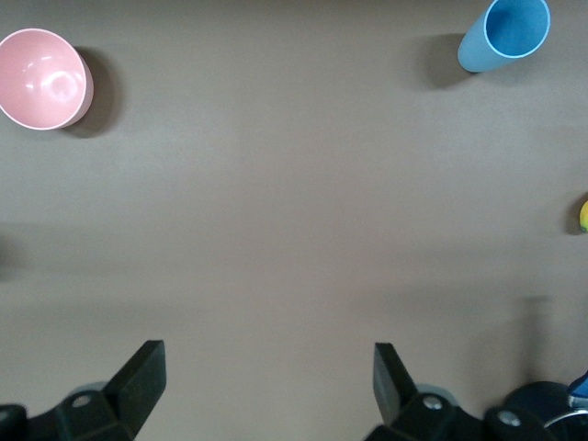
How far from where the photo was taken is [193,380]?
1.960 ft

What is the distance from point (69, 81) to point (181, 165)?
0.209m

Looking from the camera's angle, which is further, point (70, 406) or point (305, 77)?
point (305, 77)

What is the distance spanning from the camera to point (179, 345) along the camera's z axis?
589 millimetres

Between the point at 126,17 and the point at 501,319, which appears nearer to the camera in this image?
the point at 126,17

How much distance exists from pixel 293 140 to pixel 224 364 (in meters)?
0.384

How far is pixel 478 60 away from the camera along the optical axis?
477mm

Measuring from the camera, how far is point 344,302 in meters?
0.574

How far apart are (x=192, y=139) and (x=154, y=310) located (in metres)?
0.286

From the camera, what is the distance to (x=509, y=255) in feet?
1.835

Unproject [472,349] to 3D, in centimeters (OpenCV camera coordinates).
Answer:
(29.1, 21.0, 58.1)

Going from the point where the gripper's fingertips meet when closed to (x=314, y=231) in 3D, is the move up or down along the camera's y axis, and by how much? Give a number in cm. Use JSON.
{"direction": "up", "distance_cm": 4.4}

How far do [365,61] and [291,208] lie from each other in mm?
245

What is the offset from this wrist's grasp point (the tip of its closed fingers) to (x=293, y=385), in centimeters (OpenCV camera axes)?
(0.6, 21.5, 43.2)

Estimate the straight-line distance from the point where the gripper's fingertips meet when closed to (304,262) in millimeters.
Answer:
403

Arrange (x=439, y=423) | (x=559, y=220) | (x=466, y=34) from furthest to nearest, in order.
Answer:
(x=559, y=220), (x=466, y=34), (x=439, y=423)

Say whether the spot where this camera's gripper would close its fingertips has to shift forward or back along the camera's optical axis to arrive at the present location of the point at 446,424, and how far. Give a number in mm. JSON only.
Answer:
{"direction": "back", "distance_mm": 69}

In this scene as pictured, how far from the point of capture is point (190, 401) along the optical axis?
0.603m

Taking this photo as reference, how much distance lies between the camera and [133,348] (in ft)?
1.941

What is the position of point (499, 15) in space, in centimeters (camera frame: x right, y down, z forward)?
(27.7, -28.2, 48.0)

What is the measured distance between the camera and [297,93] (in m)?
0.533

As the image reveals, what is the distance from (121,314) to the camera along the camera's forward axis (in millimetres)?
584

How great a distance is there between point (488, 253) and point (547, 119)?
0.716 ft

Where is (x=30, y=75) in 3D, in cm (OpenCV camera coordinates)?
(-39.2, -21.6, 52.0)

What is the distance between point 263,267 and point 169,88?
0.310 meters

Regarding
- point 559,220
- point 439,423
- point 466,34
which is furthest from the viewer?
point 559,220

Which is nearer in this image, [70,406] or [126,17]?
[70,406]
